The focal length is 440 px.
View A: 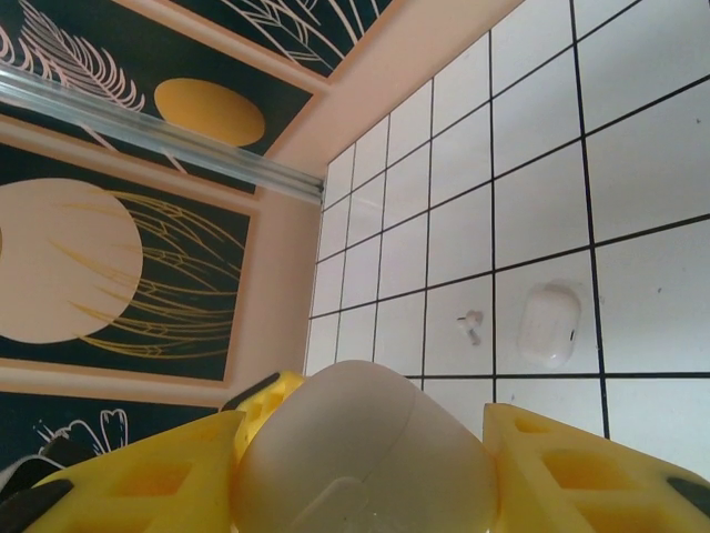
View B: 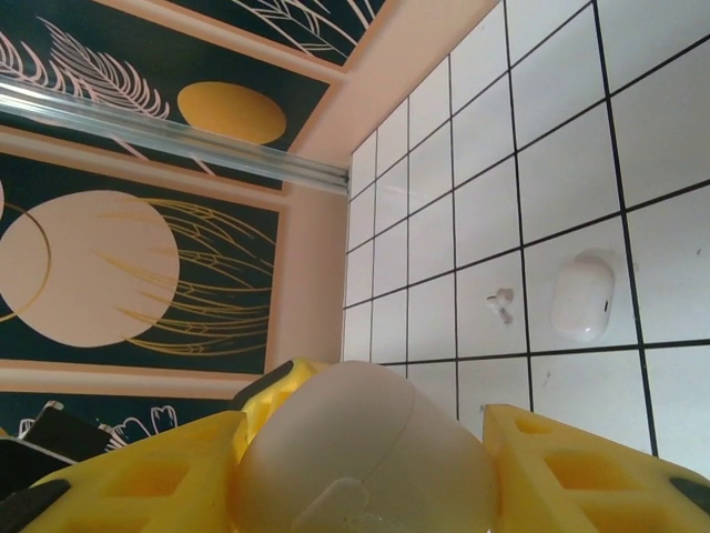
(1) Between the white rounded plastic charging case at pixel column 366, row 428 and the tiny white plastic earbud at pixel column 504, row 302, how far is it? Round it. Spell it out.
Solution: thirty-eight centimetres
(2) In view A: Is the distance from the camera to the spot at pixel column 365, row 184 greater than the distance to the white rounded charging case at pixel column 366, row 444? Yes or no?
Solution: yes
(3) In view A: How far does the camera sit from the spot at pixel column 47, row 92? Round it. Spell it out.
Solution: sixty-eight centimetres
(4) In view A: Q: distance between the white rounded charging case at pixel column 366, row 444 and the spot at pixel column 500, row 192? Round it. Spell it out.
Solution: forty-one centimetres
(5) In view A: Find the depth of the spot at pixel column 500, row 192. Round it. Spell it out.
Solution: forty-four centimetres
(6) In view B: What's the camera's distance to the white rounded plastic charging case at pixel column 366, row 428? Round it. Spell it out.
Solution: seven centimetres
